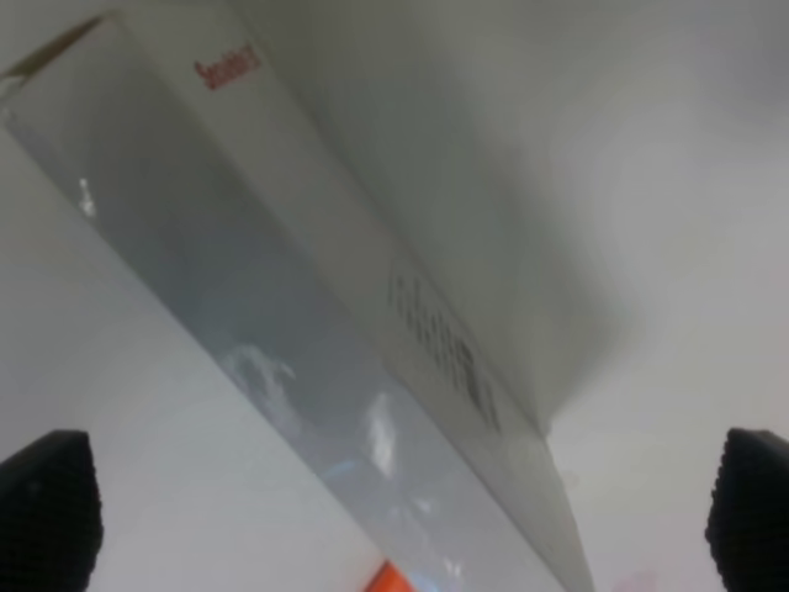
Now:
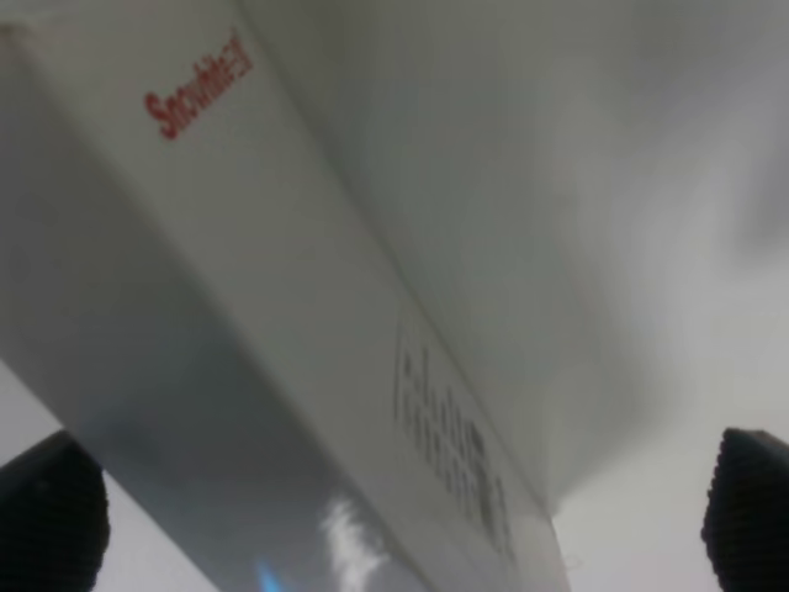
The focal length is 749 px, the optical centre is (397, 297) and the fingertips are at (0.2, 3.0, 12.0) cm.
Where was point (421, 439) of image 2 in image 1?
[413, 330]
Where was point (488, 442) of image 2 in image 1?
[477, 358]
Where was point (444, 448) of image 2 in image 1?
[434, 340]
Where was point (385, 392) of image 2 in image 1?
[381, 292]
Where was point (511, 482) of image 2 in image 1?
[501, 397]
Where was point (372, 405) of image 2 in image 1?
[371, 293]
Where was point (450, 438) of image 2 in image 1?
[440, 338]
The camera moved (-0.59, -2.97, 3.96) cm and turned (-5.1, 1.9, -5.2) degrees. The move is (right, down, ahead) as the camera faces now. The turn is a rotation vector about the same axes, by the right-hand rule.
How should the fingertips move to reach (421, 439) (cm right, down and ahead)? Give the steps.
Match in image 1: (413, 330)
Lens distortion: small
Corrected for the turn = (413, 330) rotated by (5.1, -1.9, 5.2) degrees = (388, 264)
Parallax in y = 264 - 439 = -175 px
Pixels from centre = 264 - 297 = -33 px
Depth = (focal length * move down - pixels from centre * move ahead) / parallax = (749 * (-2.97) - (-33) * 3.96) / (-175) = (-2224.53 - (-130.68)) / (-175) = -2093.85 / (-175) = 12.0 cm
Right of the camera = (x - centre x) * depth / focal length = (421 - 397) * 12.0 / 749 = 0.4 cm
Down from the camera = (y - centre y) * depth / focal length = (439 - 297) * 12.0 / 749 = 2.3 cm
Offset = (right, down, depth) - fingertips = (0.4, 2.3, 12.0) - (0.2, 3.0, 12.0) = (0.2, -0.7, 0.0) cm
If I closed now, would that point be between the fingertips? yes
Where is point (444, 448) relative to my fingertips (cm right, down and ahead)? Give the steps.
Match in image 1: (434, 340)
Lens distortion: small
Corrected for the turn = (434, 340) rotated by (5.1, -1.9, 5.2) degrees = (408, 275)
Parallax in y = 275 - 448 = -173 px
Pixels from centre = 275 - 297 = -22 px
Depth = (focal length * move down - pixels from centre * move ahead) / parallax = (749 * (-2.97) - (-22) * 3.96) / (-173) = (-2224.53 - (-87.12)) / (-173) = -2137.41 / (-173) = 12.4 cm
Right of the camera = (x - centre x) * depth / focal length = (444 - 397) * 12.4 / 749 = 0.8 cm
Down from the camera = (y - centre y) * depth / focal length = (448 - 297) * 12.4 / 749 = 2.5 cm
Offset = (right, down, depth) - fingertips = (0.8, 2.5, 12.4) - (0.2, 3.0, 12.0) = (0.6, -0.5, 0.4) cm
If I closed now, would that point be between the fingertips? yes
